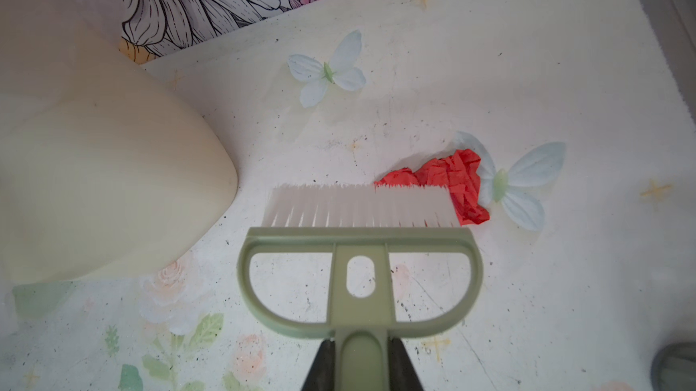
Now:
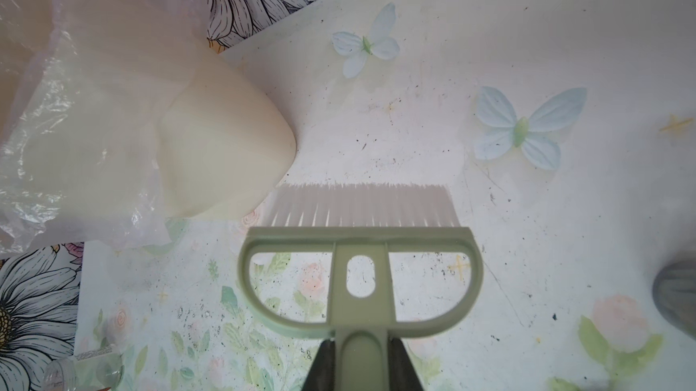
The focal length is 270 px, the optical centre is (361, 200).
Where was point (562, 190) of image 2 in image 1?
[548, 255]
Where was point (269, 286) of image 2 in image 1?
[189, 365]
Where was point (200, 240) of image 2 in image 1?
[97, 298]
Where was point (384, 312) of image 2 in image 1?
on the gripper
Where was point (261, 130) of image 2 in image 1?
[188, 165]
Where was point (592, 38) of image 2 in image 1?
[567, 92]
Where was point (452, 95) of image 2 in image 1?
[425, 137]
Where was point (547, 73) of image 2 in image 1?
[525, 123]
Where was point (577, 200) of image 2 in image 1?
[564, 266]
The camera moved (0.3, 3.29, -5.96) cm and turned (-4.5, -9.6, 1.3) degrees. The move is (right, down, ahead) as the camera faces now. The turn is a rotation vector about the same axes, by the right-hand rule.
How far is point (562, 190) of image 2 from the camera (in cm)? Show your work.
In image 1: (548, 255)
Lens distortion: small
Corrected for the turn = (548, 255) rotated by (4.5, 9.6, -1.3) degrees = (622, 234)
Disparity in x = 622 − 562 = 60 px
Pixels from centre = 622 − 361 = 261 px
Depth = (focal length × move right − pixels from centre × move ahead) ÷ disparity = (270 × 0.3 − 261 × (-5.96)) ÷ 60 = (81 − (-1555.56)) ÷ 60 = 1636.56 ÷ 60 = 27.3 cm
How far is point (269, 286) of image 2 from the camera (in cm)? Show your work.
In image 1: (189, 365)
Lens distortion: small, but non-square pixels can throw off triangulation
Depth by eye ≈ 40.8 cm
